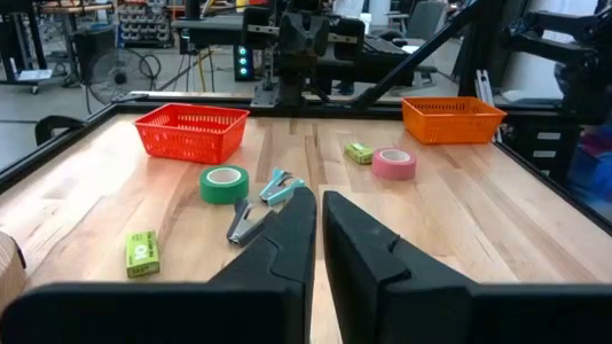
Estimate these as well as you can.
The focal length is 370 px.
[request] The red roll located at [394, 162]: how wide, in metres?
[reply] Around 0.058 metres.
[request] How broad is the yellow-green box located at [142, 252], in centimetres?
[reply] Around 3.0 centimetres.
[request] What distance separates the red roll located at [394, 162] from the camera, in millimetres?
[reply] Around 512 millimetres.
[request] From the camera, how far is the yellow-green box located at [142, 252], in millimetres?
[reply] Around 342 millimetres.
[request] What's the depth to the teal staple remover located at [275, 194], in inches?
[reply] Around 17.8 inches.
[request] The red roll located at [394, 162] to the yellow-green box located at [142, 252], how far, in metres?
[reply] Around 0.338 metres.
